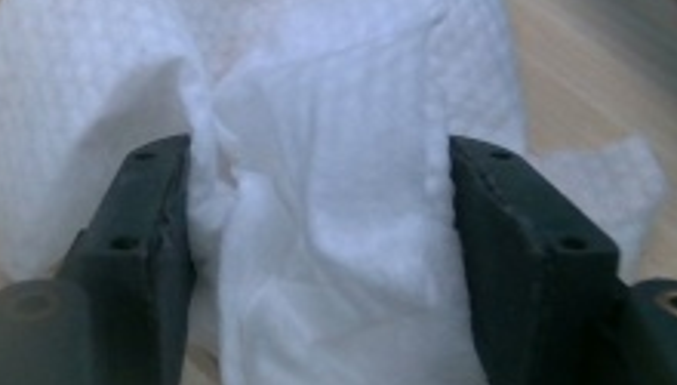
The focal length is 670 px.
- what is distance of the spot at (26, 204) to the camera
(in inches) Reply in plain English.
- Seen from the camera, the spot at (26, 204) lies at a depth of 3.6 inches.
- Is the camera more than 8 inches away from the crumpled white wipe at (115, 44)?
- No
- Work out how far the spot at (324, 32) is from the camera's viewpoint. (in inches) Reply in plain English.
- The depth at the spot at (324, 32) is 3.8 inches.
- Find the real distance, not the image one, between the spot at (26, 204) and the crumpled white wipe at (115, 44). (in inches) Reply in plain English.
- The vector from the spot at (26, 204) to the crumpled white wipe at (115, 44) has a length of 1.0 inches.
- How far into the scene is the spot at (373, 143), counting from the camera (inches)? Reply in plain English.
- In camera coordinates, the spot at (373, 143) has a depth of 3.5 inches.
- Please report the distance between the lens and the spot at (420, 112). (in inches) Reply in plain English.
- The z-distance from the camera to the spot at (420, 112) is 3.6 inches.
- How much is the distance from the spot at (130, 121) to the spot at (192, 13) (inches)? Reply in plain English.
- The distance of the spot at (130, 121) from the spot at (192, 13) is about 0.9 inches.
